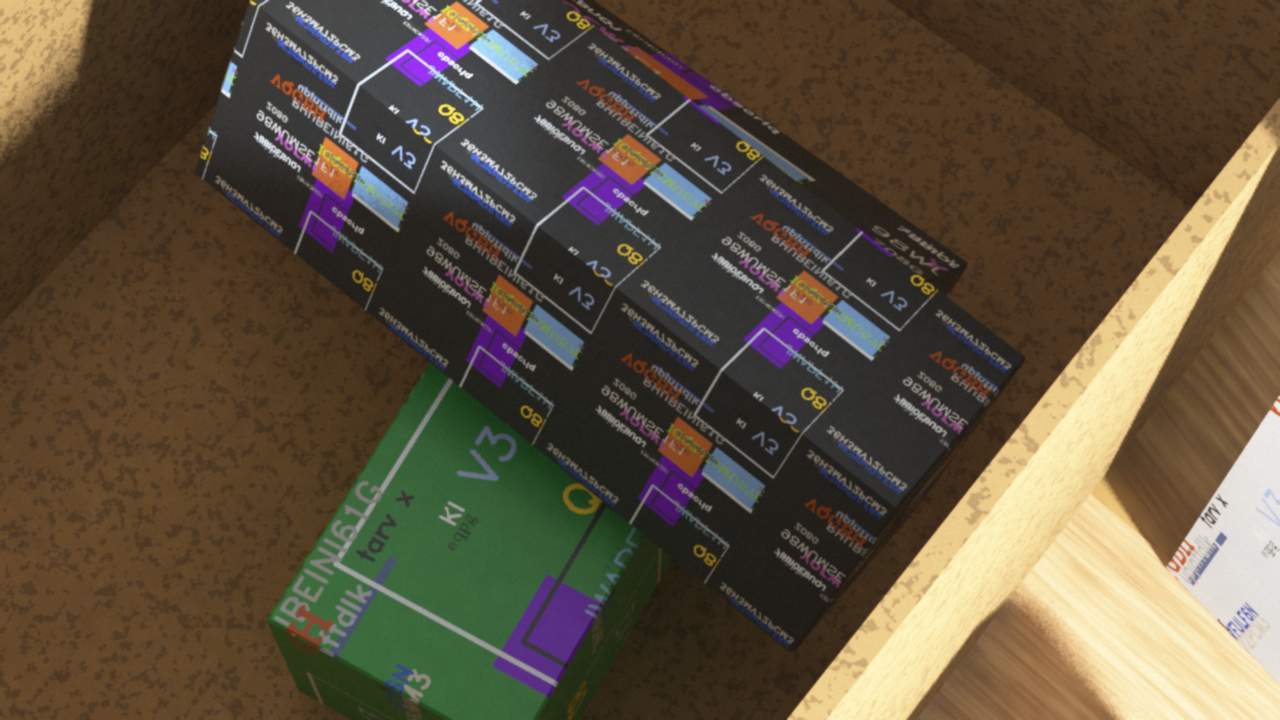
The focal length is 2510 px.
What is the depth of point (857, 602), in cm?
74.2
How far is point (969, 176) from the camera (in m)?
0.796
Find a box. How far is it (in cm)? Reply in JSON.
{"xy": [610, 280], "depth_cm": 61.3}
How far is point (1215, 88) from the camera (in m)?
0.731
